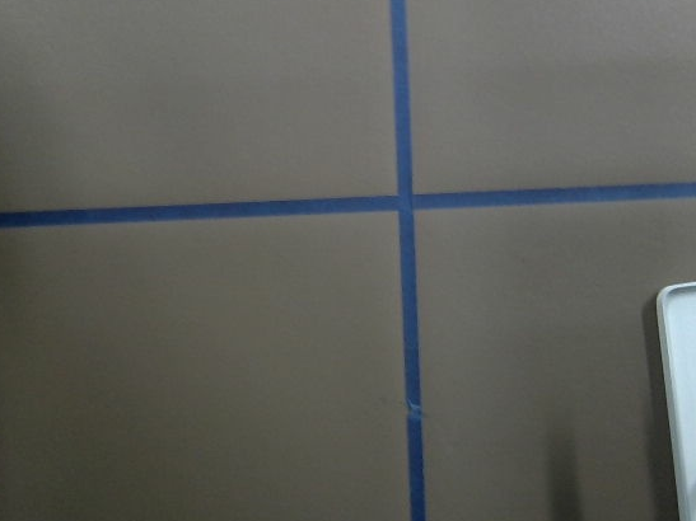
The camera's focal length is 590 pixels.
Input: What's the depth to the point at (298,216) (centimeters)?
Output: 37.8 cm
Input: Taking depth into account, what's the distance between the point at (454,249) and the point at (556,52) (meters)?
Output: 0.137 m
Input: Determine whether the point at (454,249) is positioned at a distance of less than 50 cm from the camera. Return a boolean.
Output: true
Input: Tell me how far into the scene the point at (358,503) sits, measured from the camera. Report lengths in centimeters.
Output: 38.2 cm
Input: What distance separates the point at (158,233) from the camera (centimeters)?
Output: 37.8 cm
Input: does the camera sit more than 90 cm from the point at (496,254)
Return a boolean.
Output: false
